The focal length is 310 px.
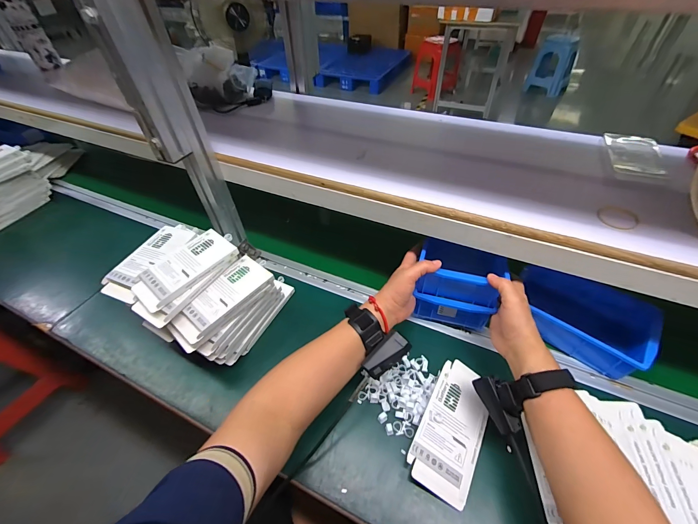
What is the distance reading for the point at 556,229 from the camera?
0.56 metres

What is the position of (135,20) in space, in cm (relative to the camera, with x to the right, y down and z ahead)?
(-26.0, -29.4, 37.7)

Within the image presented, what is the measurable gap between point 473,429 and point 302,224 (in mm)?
605

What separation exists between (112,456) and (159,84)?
47.60 inches

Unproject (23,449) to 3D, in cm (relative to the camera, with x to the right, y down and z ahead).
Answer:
(-105.3, 60.6, 100.6)

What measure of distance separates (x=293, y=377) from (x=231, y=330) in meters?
0.15

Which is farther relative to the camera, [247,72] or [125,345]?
[247,72]

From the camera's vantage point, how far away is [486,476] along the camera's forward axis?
1.324 ft

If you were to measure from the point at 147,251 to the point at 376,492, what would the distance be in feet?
1.67

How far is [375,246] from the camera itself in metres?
0.94

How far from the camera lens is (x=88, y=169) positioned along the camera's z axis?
0.95 metres

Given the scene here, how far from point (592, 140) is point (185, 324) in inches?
28.18

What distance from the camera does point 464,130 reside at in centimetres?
62.8

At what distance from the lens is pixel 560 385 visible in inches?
14.18

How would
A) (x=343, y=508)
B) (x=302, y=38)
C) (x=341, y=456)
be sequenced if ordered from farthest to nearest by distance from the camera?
(x=302, y=38) > (x=341, y=456) > (x=343, y=508)

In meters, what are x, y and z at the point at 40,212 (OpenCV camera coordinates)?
(-0.803, -0.129, 0.810)

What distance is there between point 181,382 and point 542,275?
2.074 ft

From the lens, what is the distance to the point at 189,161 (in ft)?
1.68

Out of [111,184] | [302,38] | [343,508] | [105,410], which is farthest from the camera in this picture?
[105,410]

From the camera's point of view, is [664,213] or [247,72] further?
[247,72]

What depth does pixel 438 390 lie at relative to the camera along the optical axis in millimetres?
447

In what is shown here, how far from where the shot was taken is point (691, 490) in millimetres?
353

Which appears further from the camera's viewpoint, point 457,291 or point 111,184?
point 111,184
